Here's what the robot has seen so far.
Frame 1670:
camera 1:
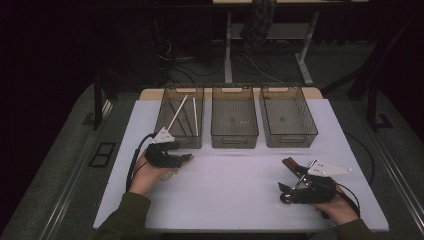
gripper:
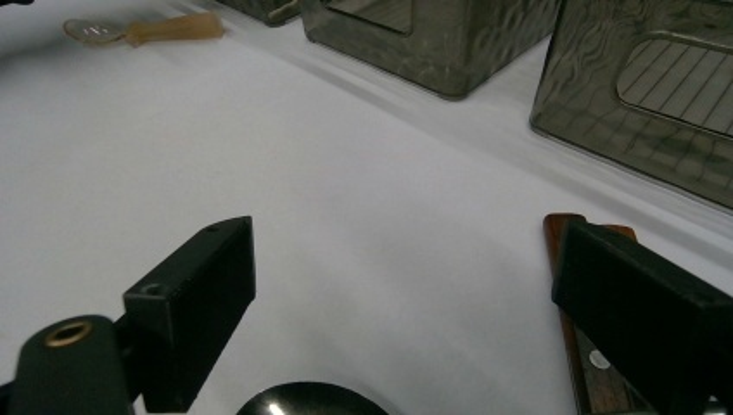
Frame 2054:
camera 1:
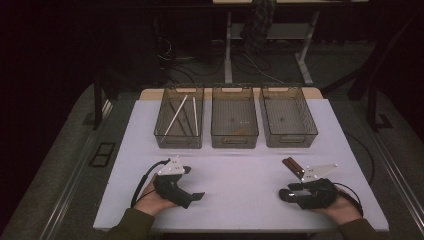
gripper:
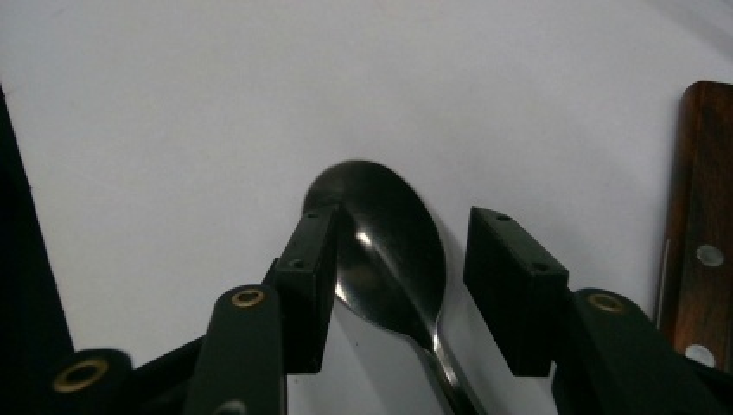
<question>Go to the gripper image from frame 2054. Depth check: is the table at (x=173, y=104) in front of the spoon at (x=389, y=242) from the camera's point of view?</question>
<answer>Nope</answer>
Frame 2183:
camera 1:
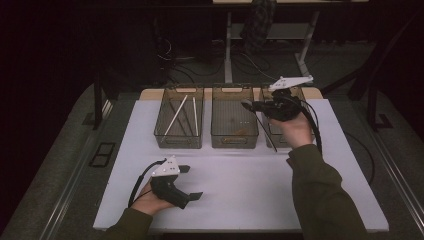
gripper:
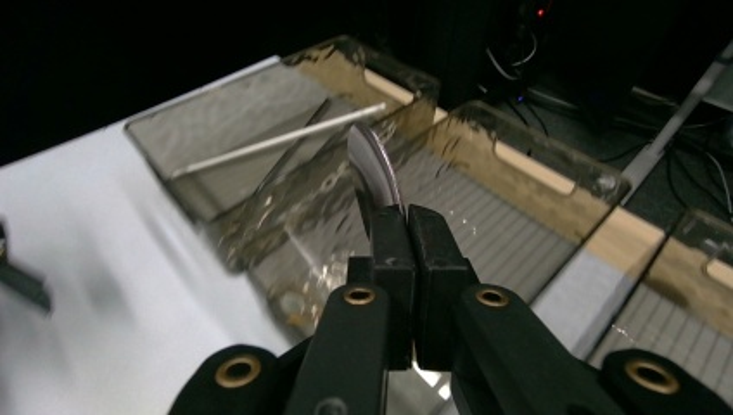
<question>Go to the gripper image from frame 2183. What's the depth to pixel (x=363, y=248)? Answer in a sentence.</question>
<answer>The depth of pixel (x=363, y=248) is 33.7 centimeters.</answer>
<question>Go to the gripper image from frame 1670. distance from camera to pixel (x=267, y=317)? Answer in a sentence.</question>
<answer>By my estimate, pixel (x=267, y=317) is 14.0 centimeters from the camera.</answer>
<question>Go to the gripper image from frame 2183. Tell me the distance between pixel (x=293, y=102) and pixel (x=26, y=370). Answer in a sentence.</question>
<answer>The distance from pixel (x=293, y=102) to pixel (x=26, y=370) is 34.0 centimeters.</answer>
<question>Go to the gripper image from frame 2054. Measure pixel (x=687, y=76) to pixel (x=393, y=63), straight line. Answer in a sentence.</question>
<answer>A string stretched from pixel (x=687, y=76) to pixel (x=393, y=63) would measure 9.8 centimeters.</answer>
